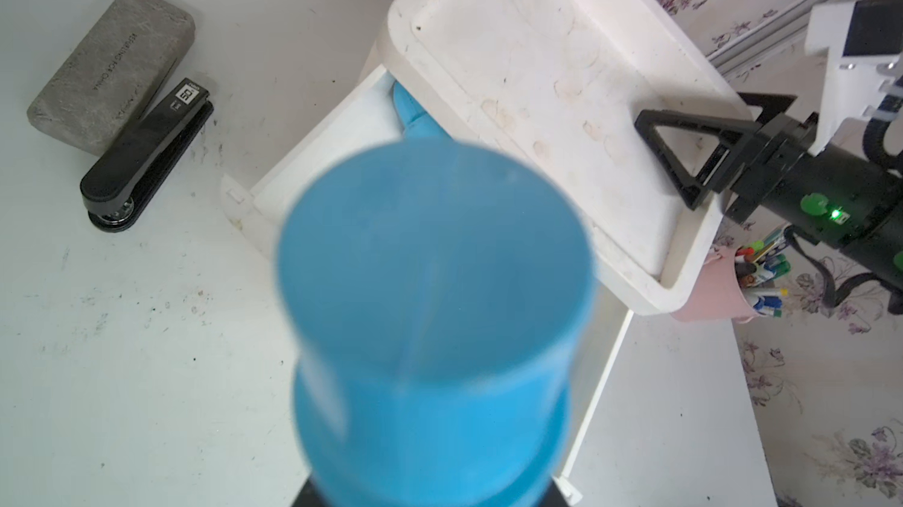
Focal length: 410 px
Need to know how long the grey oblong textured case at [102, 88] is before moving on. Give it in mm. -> approx. 159 mm
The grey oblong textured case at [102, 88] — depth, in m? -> approx. 0.364 m
